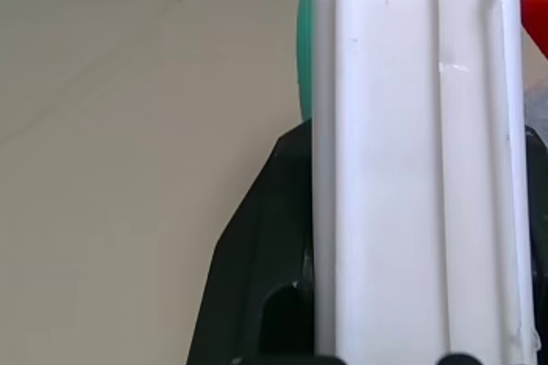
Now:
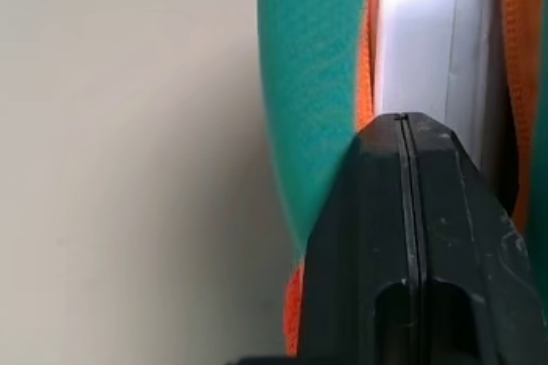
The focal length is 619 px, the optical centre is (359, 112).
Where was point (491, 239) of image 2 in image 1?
on the gripper
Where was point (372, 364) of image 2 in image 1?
on the gripper
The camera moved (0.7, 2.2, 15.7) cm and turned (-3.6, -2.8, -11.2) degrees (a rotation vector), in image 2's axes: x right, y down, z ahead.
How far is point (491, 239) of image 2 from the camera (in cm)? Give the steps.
Same point in image 1: it moves with the camera, so can't triangulate
Depth by eye: about 8.2 cm
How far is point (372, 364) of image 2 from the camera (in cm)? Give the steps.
Same point in image 1: it moves with the camera, so can't triangulate
Depth by eye: about 6.7 cm
